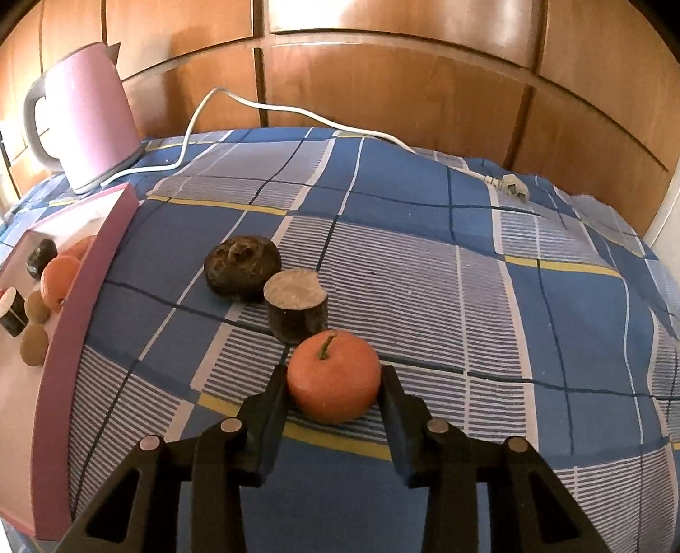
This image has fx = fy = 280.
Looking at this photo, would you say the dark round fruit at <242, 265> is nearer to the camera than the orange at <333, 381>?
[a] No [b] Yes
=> a
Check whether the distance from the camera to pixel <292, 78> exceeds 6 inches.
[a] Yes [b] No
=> a
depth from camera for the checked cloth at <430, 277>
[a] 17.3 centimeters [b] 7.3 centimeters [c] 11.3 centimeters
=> a
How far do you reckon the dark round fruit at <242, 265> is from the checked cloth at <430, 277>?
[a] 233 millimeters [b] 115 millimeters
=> b
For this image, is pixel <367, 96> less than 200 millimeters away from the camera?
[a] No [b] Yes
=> a
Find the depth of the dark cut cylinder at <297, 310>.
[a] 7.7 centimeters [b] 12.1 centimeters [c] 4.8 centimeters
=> b
